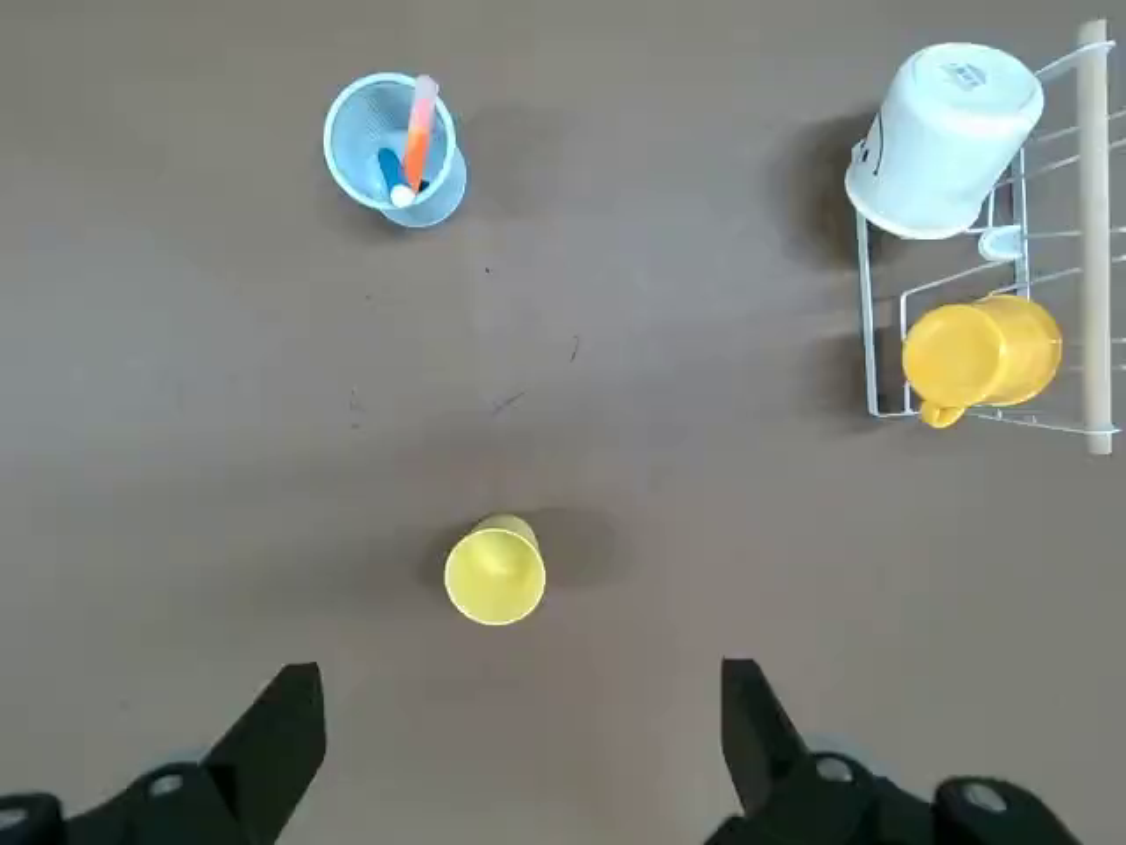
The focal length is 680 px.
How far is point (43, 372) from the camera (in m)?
0.579
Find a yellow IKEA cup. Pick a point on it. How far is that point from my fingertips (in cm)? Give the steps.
Where the fingertips would meet: at (527, 664), depth ≈ 15.6 cm
Yellow IKEA cup: at (991, 351), depth ≈ 41.1 cm
Forward = object depth − fingertip depth = 41.1 − 15.6 = 25.5 cm
Right of the fingertips ≈ 26.8 cm
Down from the fingertips ≈ -10.0 cm
Distance = √(forward² + right² + down²) = √(25.5² + 26.8² + (-10.0)²) = 38.3 cm
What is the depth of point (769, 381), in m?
0.576
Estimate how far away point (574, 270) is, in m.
0.565
